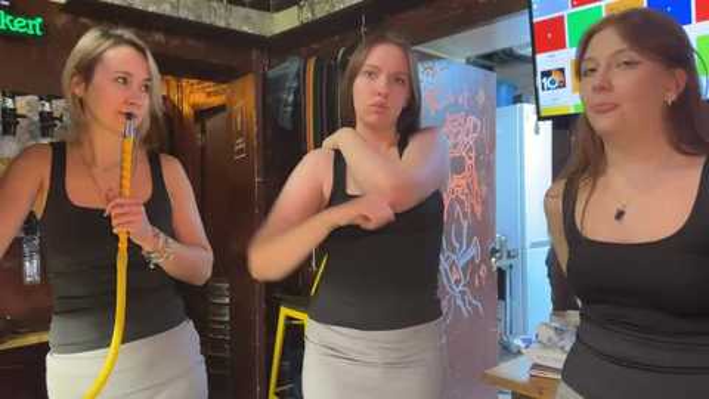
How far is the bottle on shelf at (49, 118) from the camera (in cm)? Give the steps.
Endpoints: (51, 96), (50, 140)
Actual span: about 20.4 cm
Span in pixels = sqrt((51 - 50)^2 + (140 - 96)^2) = 44 px
Focal length: about 550 px
Depth = focal length * actual span / span in pixels = 550 * 20.4 / 44 = 255.0 cm
